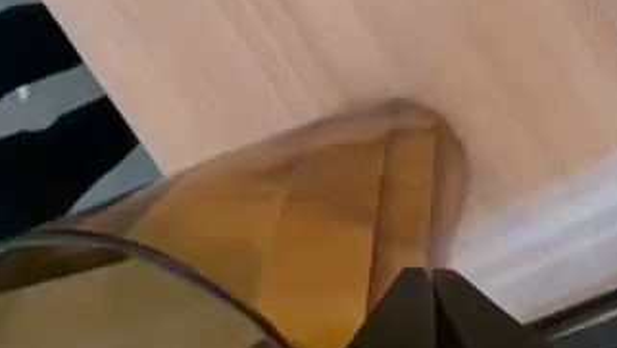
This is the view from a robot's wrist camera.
<question>distance the spot at (x=154, y=122) and the spot at (x=10, y=33)
Give it in centimeters. Reply in plain English.</question>
<answer>distance from the spot at (x=154, y=122) to the spot at (x=10, y=33) is roughly 92.8 centimeters</answer>
<question>Which one's further back, the spot at (x=10, y=33) or the spot at (x=566, y=139)? Reply in plain English.</question>
<answer>Between the spot at (x=566, y=139) and the spot at (x=10, y=33), the one that lies farther from the camera is the spot at (x=10, y=33).</answer>
<question>Judge whether the spot at (x=154, y=122) lies more than 50 centimeters away from the camera. Answer yes or no.</question>
<answer>No.</answer>
<question>Checking: how far is the spot at (x=566, y=139) from the spot at (x=556, y=4)? Give it in centimeters. Reply in plain English.</question>
<answer>The Euclidean distance from the spot at (x=566, y=139) to the spot at (x=556, y=4) measures 4.6 centimeters.</answer>
<question>Guess how far the spot at (x=354, y=75) is from the lens. Give it in centimeters. Reply in plain English.</question>
<answer>Relative to the camera, the spot at (x=354, y=75) sits at a depth of 23.5 centimeters.</answer>
